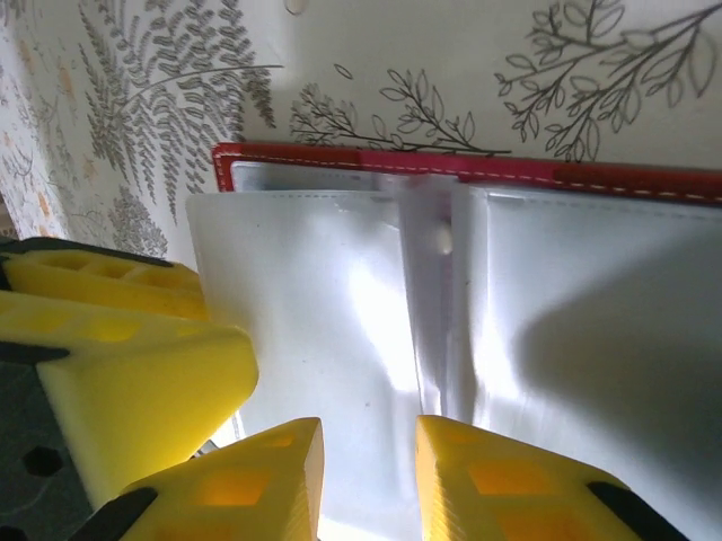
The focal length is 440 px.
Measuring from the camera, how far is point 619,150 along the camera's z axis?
66 millimetres

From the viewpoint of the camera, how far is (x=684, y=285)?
0.064 metres

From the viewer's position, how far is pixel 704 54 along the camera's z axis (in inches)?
2.20

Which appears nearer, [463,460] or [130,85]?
[463,460]

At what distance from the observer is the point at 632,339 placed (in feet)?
0.233

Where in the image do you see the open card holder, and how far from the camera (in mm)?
[474, 169], 82 mm

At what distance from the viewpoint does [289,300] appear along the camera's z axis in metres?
0.114

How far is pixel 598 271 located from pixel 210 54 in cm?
11.9

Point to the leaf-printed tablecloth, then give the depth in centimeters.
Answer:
(450,55), 7.9 centimeters

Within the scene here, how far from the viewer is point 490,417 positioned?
0.318 feet

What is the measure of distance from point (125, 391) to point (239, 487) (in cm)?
2.8

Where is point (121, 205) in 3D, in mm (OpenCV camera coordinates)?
(-124, -33, 223)

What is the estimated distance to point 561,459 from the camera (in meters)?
0.069

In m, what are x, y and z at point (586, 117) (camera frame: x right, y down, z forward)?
(0.034, -0.024, 0.067)

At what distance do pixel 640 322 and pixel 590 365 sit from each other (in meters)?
0.012

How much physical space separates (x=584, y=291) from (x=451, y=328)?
0.031m

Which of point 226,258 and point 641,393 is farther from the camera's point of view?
point 226,258

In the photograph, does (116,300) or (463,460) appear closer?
(463,460)

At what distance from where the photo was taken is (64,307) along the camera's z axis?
9.0 cm

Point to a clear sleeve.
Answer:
(315,316)
